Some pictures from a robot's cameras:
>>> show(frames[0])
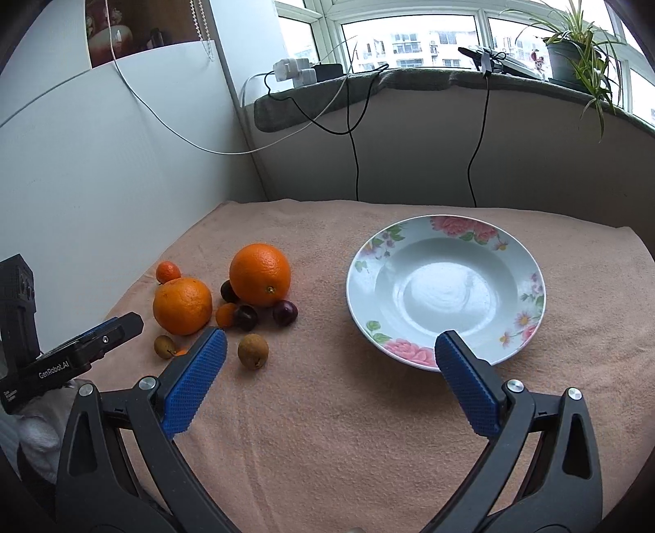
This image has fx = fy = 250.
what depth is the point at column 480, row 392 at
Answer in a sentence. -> The distance between the lens and the point at column 480, row 392 is 6.3 cm.
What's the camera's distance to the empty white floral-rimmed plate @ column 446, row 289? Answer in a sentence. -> Along the camera's viewing axis, the empty white floral-rimmed plate @ column 446, row 289 is 21.5 cm out.
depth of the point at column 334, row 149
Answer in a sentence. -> The estimated depth of the point at column 334, row 149 from the camera is 47.4 cm.
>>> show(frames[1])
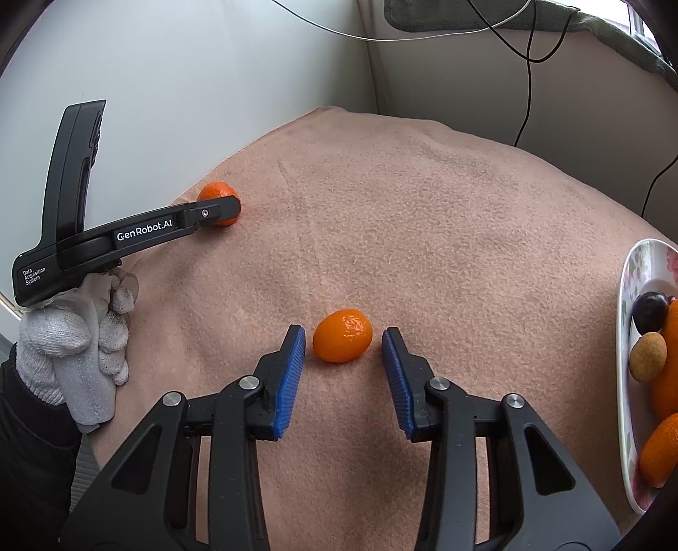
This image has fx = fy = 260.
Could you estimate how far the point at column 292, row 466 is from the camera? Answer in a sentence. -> The photo places the point at column 292, row 466 at a depth of 9.0 cm.
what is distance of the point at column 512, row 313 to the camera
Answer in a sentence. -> The depth at the point at column 512, row 313 is 11.3 cm.
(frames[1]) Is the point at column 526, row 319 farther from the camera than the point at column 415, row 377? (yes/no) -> yes
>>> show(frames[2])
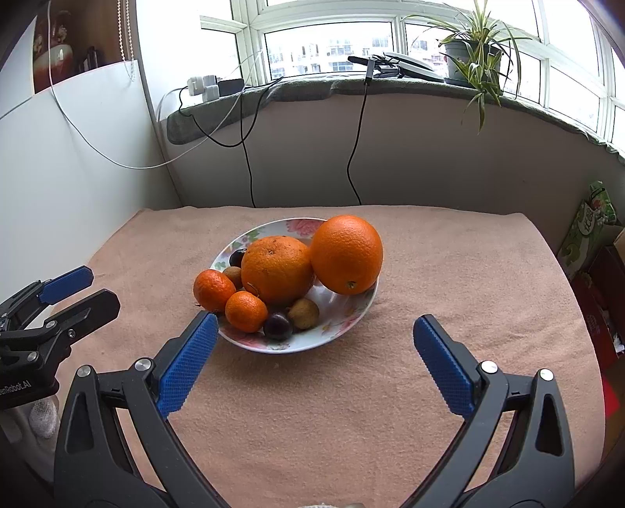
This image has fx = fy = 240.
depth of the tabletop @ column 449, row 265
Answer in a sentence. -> The distance from the camera to the tabletop @ column 449, row 265 comes out to 25.1 cm.
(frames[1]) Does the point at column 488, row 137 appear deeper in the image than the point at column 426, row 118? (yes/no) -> no
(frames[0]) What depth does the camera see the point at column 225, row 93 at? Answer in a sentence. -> From where the picture was taken, the point at column 225, row 93 is about 45.4 cm away.
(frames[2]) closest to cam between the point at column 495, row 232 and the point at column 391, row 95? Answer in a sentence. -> Checking the point at column 495, row 232 against the point at column 391, row 95, the one with less depth is the point at column 495, row 232.
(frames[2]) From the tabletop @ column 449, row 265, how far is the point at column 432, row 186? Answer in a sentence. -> The segment joining the tabletop @ column 449, row 265 and the point at column 432, row 186 has a length of 26.2 cm.
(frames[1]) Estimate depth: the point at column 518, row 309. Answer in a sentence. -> The point at column 518, row 309 appears at a camera distance of 11.3 cm.
